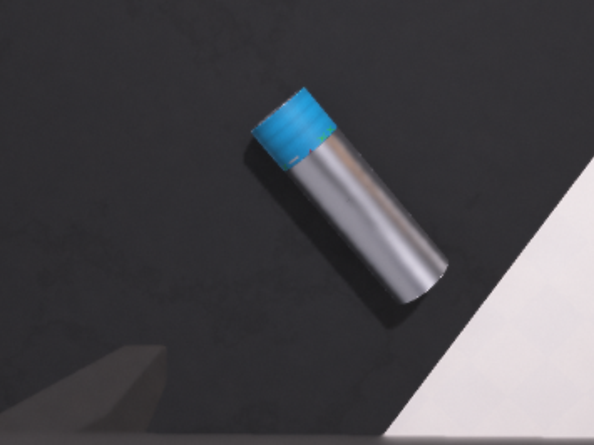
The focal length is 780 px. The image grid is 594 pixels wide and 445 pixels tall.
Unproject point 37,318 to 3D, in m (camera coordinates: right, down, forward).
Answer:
(-0.083, 0.030, 0.261)

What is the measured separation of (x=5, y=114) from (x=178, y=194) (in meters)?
0.058

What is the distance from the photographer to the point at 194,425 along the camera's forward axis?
10.56 inches

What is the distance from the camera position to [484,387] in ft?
0.867

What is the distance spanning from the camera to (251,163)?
24.7 centimetres

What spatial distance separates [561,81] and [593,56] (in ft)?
0.041

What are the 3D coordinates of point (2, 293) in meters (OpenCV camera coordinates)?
(-0.093, 0.022, 0.260)

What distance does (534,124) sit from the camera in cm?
24.2

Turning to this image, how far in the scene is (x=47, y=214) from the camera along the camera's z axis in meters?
0.253

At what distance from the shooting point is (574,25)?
0.768ft

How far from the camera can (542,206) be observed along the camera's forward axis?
24.8 cm

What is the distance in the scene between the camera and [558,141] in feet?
0.796

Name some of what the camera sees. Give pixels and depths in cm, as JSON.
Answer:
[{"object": "battery", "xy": [352, 198], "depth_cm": 22.8}]
